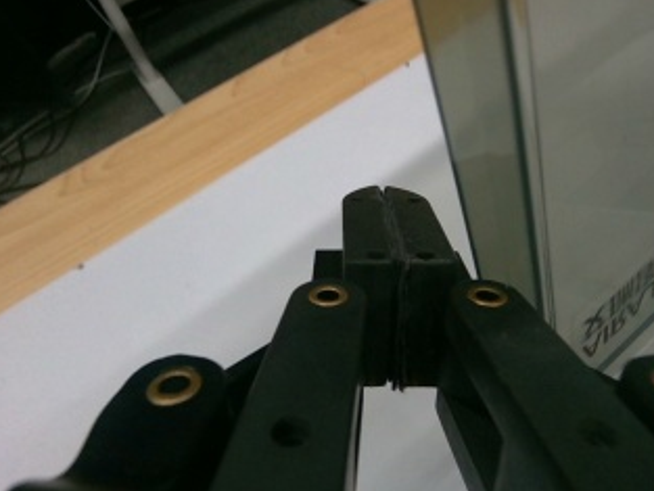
Which of the point at (414,377) or the point at (203,84) is the shorter distance from the camera?
a) the point at (203,84)
b) the point at (414,377)
=> b
What distance is the point at (383,59) from the camera at?
a) 494 mm
b) 298 mm
c) 818 mm
=> b
how about the point at (416,425), is it farther than 66 mm from the camera
a) Yes
b) No
=> a
The point at (65,406) vs the point at (120,439): how much deeper into the scene is the first?
a) 125 mm
b) 237 mm
=> a
How far off is the point at (220,295) from the point at (383,59)?
a) 196 mm
b) 91 mm
=> a
I'd like the distance from the camera to the point at (220,295).
a) 194 mm
b) 59 mm
c) 107 mm
=> a
Can you measure the point at (65,406) to the point at (416,425)?
a) 133 mm
b) 225 mm
=> a
For the log: distance between the point at (414,377) and the point at (203,84)?
a) 1513 mm
b) 2558 mm
c) 895 mm
d) 529 mm
=> a
